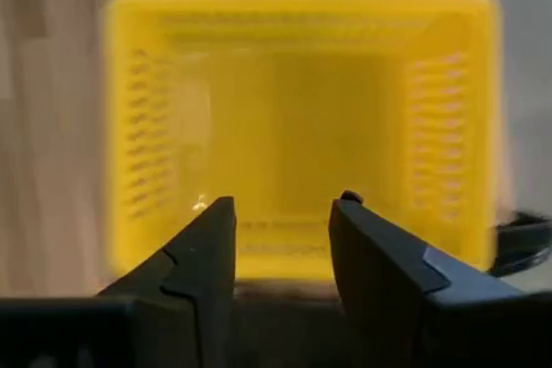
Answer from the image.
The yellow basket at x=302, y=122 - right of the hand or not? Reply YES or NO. YES
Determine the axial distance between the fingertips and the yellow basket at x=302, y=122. 12.1 cm.
